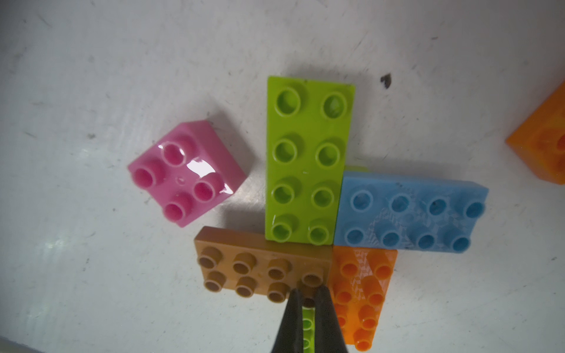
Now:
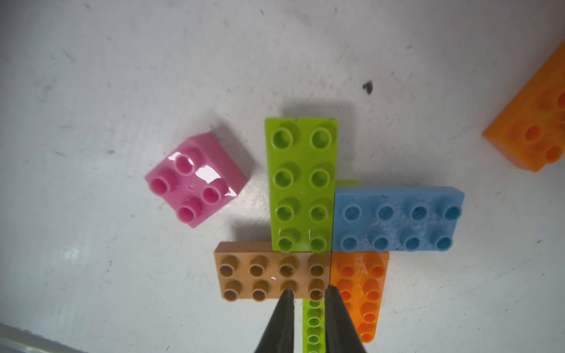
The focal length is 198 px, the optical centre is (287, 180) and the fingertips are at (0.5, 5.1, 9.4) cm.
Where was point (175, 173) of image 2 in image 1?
[163, 163]
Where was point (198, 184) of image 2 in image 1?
[189, 177]
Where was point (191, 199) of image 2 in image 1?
[180, 195]
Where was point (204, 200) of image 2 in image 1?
[195, 196]
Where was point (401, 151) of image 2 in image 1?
[416, 154]
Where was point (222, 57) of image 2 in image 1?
[224, 35]
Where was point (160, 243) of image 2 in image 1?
[145, 242]
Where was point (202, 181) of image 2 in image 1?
[194, 175]
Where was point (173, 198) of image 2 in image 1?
[160, 193]
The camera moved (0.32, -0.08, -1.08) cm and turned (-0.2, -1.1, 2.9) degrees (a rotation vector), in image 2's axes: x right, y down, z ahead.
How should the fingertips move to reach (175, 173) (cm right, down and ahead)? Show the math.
Same point in image 1: (163, 163)
Lens distortion: small
With the camera's turn undone = (163, 163) rotated by (0.2, 1.1, -2.9) degrees = (167, 169)
Shift in x = 167 - 175 = -8 px, too small to triangulate
Estimated depth ~ 8.9 cm
Right of the camera = (x - centre x) * depth / focal length = (175 - 287) * 8.9 / 198 = -5.0 cm
Down from the camera = (y - centre y) * depth / focal length = (173 - 180) * 8.9 / 198 = -0.3 cm
From the fingertips = (right, down, depth) - fingertips = (-5.0, -0.3, 8.9) - (0.5, 5.1, 9.4) = (-5.5, -5.4, -0.5) cm
Is that point where the fingertips would close? no
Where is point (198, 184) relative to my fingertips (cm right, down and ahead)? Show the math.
Same point in image 1: (189, 177)
Lens distortion: small
With the camera's turn undone = (189, 177) rotated by (0.2, 1.1, -2.9) degrees = (194, 181)
Shift in x = 194 - 198 = -4 px, too small to triangulate
Estimated depth ~ 9.1 cm
Right of the camera = (x - centre x) * depth / focal length = (198 - 287) * 9.1 / 198 = -4.1 cm
Down from the camera = (y - centre y) * depth / focal length = (184 - 180) * 9.1 / 198 = 0.2 cm
From the fingertips = (right, down, depth) - fingertips = (-4.1, 0.2, 9.1) - (0.5, 5.1, 9.4) = (-4.6, -4.9, -0.3) cm
Is that point where the fingertips would close? no
